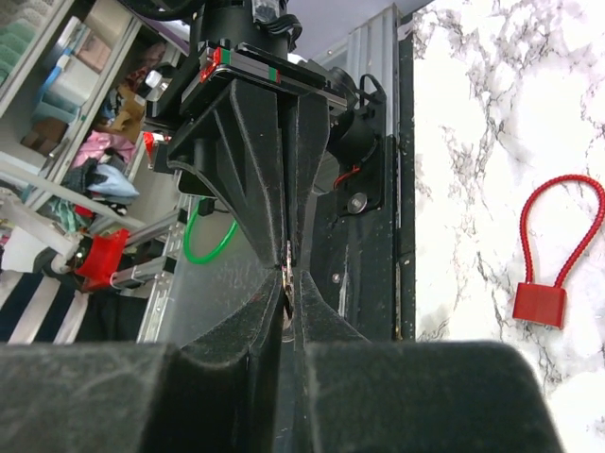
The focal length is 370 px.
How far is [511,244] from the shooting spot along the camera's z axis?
33.9 centimetres

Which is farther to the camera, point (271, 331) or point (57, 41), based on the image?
point (57, 41)

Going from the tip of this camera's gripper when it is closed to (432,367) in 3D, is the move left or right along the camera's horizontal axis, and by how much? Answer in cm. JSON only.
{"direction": "right", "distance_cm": 1.7}

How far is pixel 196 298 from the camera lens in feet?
2.209

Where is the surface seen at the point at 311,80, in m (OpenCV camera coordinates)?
(0.003, -0.074, 0.184)

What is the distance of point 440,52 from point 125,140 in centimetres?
195.6

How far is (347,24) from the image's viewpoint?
0.670 metres

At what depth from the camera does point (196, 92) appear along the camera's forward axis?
171mm

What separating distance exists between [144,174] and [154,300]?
1.956 metres

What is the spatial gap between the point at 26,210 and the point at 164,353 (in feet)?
3.734

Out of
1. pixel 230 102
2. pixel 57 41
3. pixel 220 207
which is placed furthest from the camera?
pixel 57 41

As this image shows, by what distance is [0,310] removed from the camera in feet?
2.533

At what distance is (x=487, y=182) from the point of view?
380mm

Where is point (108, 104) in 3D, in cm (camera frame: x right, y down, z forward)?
(-111.9, -70.7, 209.1)

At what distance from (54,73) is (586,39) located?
2.253 metres

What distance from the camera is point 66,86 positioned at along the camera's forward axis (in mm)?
1902

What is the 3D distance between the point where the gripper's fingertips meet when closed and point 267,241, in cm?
1.9

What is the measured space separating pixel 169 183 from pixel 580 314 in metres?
2.646

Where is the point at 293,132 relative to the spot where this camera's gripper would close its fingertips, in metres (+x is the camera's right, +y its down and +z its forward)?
(0.001, -0.064, 0.021)

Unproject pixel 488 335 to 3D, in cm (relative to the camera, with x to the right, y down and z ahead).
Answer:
(16.0, 9.4, 32.2)

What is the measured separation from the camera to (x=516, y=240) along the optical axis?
33.8cm

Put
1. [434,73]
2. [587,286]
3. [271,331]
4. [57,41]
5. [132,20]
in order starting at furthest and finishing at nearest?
[132,20], [57,41], [434,73], [587,286], [271,331]

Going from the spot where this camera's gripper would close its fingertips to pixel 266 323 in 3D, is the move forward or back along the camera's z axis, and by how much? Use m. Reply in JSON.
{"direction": "back", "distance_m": 0.060}

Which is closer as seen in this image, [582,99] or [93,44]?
[582,99]

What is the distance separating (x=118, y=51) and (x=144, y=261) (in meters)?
1.848

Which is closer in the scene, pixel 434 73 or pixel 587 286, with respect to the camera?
pixel 587 286

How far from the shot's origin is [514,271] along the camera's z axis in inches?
12.92
